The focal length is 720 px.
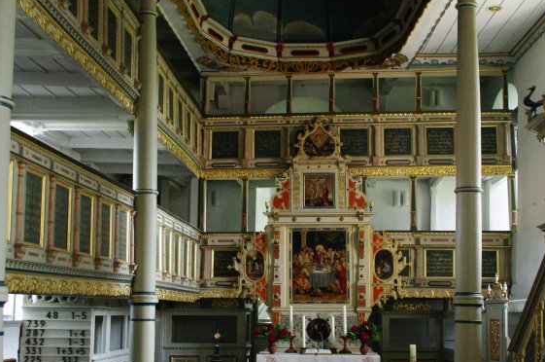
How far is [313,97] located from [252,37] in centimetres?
299

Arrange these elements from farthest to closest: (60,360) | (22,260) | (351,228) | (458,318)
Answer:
1. (351,228)
2. (60,360)
3. (458,318)
4. (22,260)

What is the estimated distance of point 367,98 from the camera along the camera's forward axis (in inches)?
768

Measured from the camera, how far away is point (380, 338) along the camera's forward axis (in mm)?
16491

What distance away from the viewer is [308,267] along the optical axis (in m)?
16.1

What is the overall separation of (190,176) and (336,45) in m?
4.82

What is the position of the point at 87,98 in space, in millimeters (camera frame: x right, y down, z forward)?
(-2895, -1281, 11484)

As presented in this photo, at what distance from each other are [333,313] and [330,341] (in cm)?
72

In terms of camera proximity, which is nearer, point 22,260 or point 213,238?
point 22,260

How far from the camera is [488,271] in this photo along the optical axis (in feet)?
54.2

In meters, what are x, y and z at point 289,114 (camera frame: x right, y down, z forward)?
(0.43, -1.62, 17.80)

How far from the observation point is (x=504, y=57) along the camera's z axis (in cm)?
1755

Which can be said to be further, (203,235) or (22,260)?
(203,235)

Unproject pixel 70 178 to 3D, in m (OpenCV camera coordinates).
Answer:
(-2.35, -0.02, 8.48)

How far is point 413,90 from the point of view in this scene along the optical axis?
19.1 m

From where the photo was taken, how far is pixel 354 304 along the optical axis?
1585cm

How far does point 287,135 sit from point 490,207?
18.5 feet

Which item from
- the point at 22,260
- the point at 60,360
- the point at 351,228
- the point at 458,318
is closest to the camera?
the point at 22,260

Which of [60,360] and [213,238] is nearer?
[60,360]

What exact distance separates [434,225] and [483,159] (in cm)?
318

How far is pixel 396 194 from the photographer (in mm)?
19789

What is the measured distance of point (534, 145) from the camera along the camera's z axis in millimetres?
15799

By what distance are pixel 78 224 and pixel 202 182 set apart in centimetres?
922
